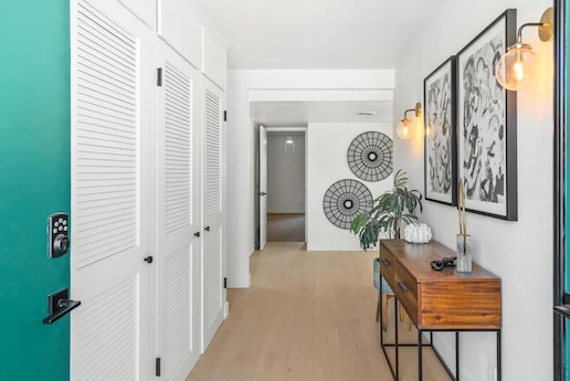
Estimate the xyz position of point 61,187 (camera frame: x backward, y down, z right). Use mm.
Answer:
(-1256, -14, -741)

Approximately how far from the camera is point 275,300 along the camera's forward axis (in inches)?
152

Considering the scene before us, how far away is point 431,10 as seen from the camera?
8.18ft

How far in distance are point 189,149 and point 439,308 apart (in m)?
1.79

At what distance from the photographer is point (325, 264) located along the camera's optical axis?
5.35 meters

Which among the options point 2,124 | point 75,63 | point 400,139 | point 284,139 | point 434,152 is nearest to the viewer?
point 2,124

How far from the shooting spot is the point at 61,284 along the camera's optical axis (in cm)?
127

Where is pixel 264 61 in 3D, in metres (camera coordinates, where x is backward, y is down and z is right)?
(-3.82, -1.39, -0.21)

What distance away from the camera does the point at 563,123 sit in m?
1.08

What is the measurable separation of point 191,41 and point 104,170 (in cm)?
137

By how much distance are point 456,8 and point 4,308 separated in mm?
2663

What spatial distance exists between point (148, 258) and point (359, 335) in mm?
1947

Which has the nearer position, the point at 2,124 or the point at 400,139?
the point at 2,124

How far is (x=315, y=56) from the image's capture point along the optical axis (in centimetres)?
362

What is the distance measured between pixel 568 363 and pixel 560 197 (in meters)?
0.53

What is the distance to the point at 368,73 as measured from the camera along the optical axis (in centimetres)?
404

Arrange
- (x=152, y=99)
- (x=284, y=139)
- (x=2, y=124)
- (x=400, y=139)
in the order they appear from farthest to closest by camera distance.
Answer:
(x=284, y=139) → (x=400, y=139) → (x=152, y=99) → (x=2, y=124)

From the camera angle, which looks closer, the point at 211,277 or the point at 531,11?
the point at 531,11

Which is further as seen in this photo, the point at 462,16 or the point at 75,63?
the point at 462,16

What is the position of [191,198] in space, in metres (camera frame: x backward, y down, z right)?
(-2.52, 0.05, -0.63)

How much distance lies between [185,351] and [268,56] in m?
2.77

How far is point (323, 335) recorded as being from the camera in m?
3.04

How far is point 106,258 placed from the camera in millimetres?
1538
